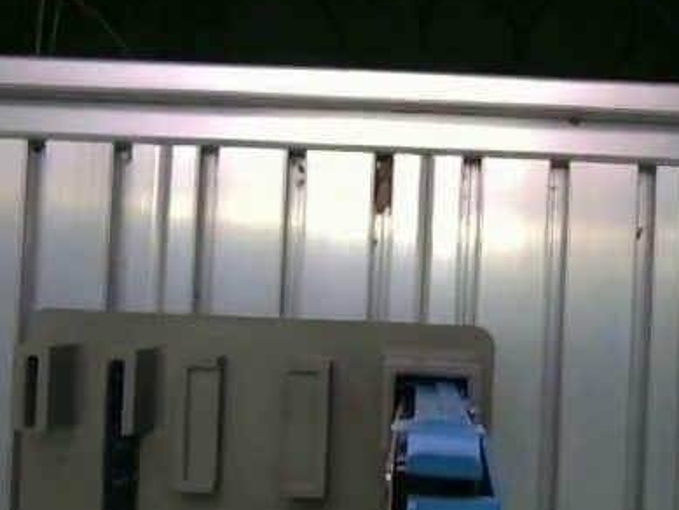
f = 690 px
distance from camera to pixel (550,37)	1.143 m
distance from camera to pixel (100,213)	0.329 m
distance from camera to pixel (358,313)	0.312 m
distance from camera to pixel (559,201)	0.310 m
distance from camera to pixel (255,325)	0.308 m
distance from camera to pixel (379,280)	0.317 m
